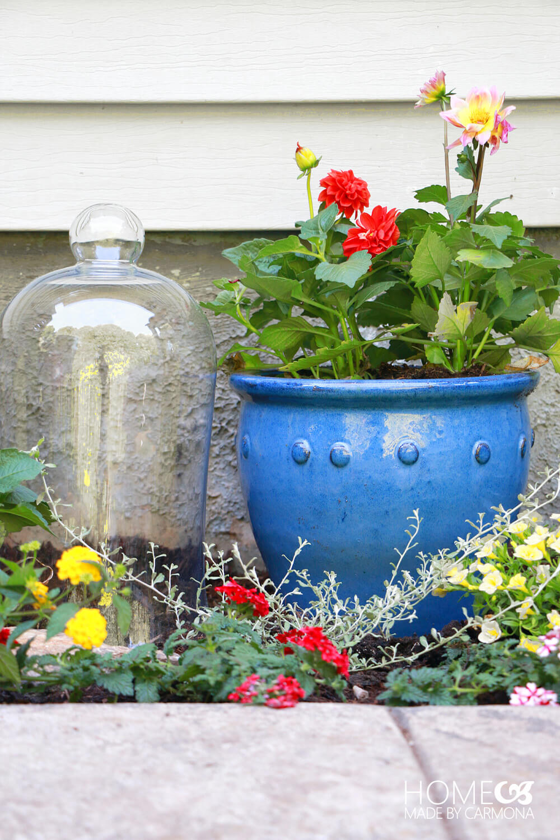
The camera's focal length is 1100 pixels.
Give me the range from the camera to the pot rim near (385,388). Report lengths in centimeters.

It's about 122.5 centimeters away.

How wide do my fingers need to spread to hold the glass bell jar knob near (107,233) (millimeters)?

I'd estimate 93 millimeters.

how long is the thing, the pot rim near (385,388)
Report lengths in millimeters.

Estimated 340 millimeters.

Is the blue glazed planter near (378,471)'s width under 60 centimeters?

Yes

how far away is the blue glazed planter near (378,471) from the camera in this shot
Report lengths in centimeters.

About 124.0 centimeters.

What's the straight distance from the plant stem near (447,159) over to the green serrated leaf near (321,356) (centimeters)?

approx 30.4 centimeters

